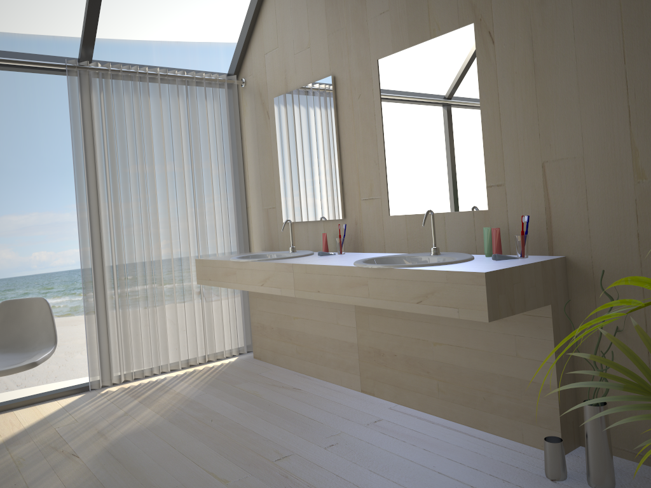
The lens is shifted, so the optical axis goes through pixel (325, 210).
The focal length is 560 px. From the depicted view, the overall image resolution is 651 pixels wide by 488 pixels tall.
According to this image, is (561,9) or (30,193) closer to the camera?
(561,9)

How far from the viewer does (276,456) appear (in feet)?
7.90

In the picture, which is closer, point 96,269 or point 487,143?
point 487,143

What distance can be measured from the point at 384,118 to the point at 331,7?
83 cm

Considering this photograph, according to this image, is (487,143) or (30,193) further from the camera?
(30,193)

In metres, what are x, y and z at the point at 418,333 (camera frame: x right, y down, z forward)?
(0.46, 0.61, 2.79)

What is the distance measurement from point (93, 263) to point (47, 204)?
10.3m

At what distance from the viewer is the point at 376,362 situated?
3052mm

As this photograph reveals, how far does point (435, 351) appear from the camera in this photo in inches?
106

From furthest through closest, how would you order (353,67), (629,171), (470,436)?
1. (353,67)
2. (470,436)
3. (629,171)

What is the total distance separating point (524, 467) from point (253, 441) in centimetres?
118

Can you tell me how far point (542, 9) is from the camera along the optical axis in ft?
7.58

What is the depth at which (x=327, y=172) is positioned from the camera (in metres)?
3.48

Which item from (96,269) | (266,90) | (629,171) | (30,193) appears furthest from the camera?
(30,193)

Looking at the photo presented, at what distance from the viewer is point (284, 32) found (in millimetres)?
3804

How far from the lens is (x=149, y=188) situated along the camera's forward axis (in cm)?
383

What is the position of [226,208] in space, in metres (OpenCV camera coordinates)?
(-0.73, -0.01, 4.12)

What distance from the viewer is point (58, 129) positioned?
1284 centimetres

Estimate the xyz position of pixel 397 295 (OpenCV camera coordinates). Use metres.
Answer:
(0.30, 0.35, 2.33)

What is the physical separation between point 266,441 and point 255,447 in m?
0.06

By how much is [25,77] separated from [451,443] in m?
13.1

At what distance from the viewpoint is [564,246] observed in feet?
7.53

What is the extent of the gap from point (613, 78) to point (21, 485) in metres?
2.85
